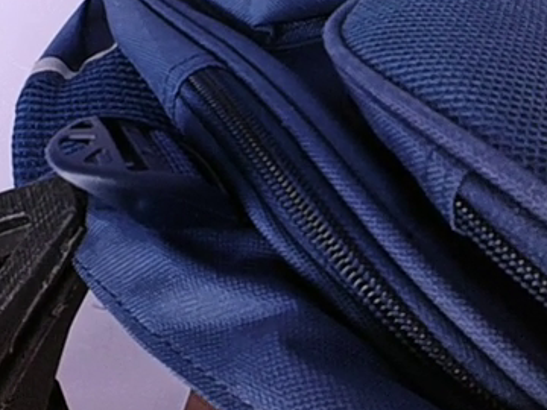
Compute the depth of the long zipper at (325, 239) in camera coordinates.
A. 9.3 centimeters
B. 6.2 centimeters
A.
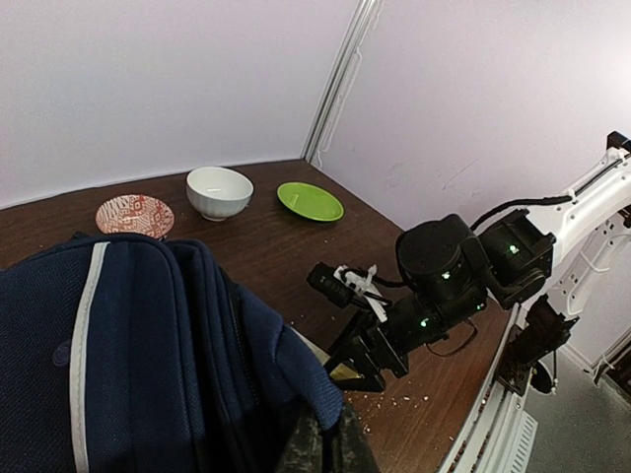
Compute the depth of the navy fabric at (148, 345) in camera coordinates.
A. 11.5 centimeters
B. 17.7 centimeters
A.
